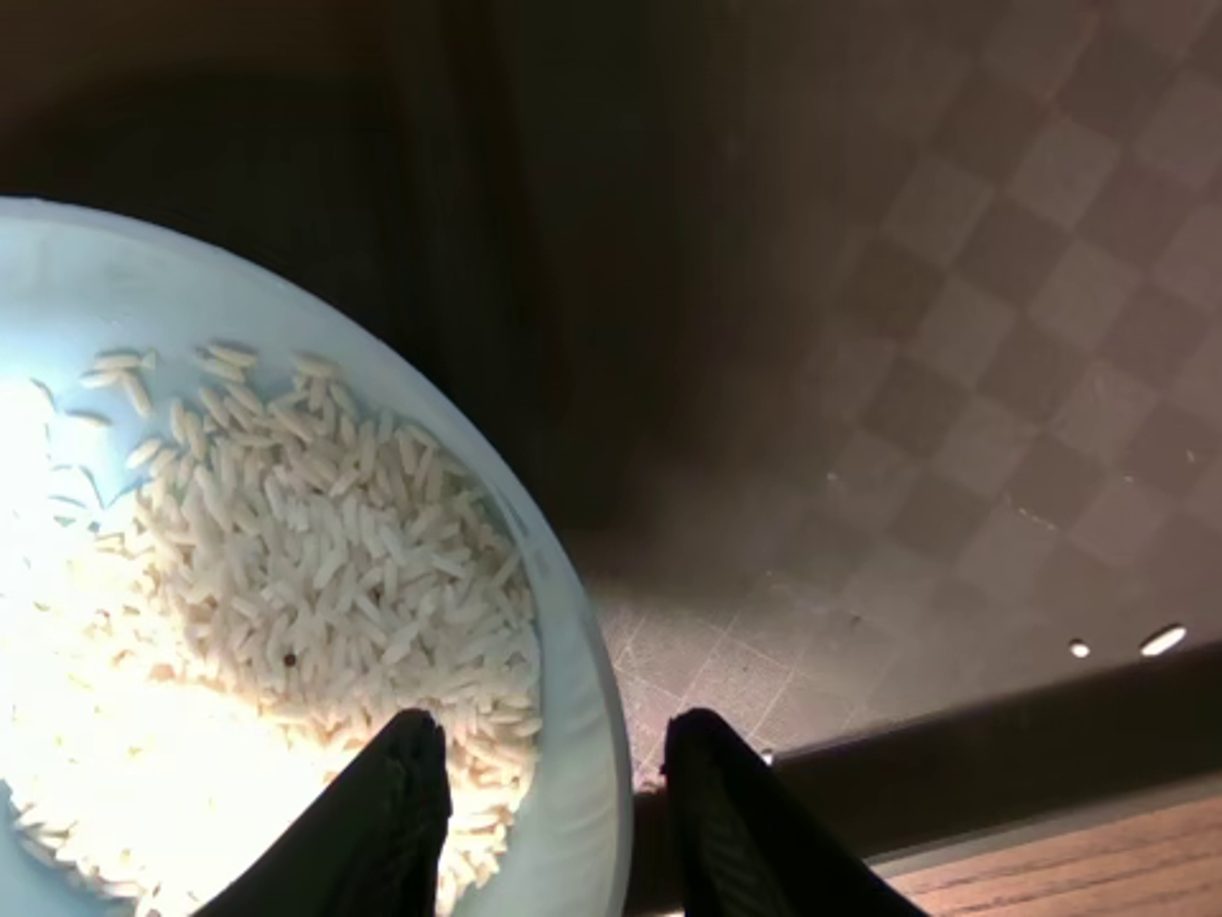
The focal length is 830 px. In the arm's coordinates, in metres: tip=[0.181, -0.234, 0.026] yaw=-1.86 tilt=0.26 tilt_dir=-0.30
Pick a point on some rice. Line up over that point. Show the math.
Rice: pixel (283, 597)
Going straight down, the gripper lands at: (542, 682)
Error right in the picture ~ -0.036 m
Error up in the picture ~ 0.010 m
Picture right, in the arm's axes = (cos(yaw), sin(yaw)) = (cos(-1.86), sin(-1.86)) = (-0.285, -0.958)
Picture up, in the arm's axes = (-sin(yaw), cos(yaw)) = (0.958, -0.285)
Move = error right * picture right + error up * picture up = -0.036 * (-0.285, -0.958) + 0.010 * (0.958, -0.285) = (0.020, 0.032) m
Target = tip + move = (0.181, -0.234) + (0.020, 0.032) = (0.201, -0.202) m
Length of the move = sqrt(0.020**2 + 0.032**2) = 0.038 m
Already lined up (within 0.02 m)? 0.038 >= 0.02, so no
